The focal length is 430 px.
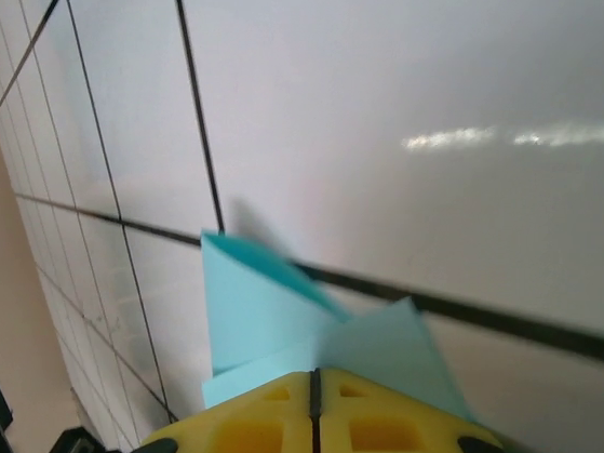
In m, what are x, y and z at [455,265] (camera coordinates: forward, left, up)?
(0.062, -0.023, -0.006)

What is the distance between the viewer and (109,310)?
27.3 centimetres

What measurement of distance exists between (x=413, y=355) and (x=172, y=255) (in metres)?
0.106

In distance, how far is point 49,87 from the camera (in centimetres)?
24.7

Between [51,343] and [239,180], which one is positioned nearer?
[239,180]

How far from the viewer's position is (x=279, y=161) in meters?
0.090

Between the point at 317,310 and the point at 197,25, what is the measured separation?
72 millimetres

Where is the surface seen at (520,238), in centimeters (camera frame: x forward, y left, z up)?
(5.4, -2.8, -0.2)

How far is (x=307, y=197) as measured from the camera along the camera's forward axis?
8.5 centimetres

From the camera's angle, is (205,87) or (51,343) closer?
(205,87)

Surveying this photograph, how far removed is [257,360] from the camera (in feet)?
0.361

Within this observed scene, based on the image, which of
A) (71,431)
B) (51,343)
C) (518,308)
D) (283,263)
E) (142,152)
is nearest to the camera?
(518,308)

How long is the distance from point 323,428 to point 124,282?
0.184 metres

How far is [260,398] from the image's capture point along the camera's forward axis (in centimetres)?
7.6

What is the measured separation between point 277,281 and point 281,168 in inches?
0.97

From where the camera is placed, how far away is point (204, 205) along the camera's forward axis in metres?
0.123

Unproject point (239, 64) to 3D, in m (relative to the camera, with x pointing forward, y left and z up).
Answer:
(0.092, 0.013, 0.035)

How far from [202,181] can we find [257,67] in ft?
0.139

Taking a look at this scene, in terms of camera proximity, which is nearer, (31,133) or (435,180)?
(435,180)

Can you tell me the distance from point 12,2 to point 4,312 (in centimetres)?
51.8

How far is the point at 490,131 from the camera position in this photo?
0.175 ft

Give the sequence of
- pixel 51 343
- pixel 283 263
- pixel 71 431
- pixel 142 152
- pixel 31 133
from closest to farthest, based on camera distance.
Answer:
pixel 283 263 < pixel 142 152 < pixel 71 431 < pixel 31 133 < pixel 51 343

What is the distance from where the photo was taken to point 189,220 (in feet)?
0.441
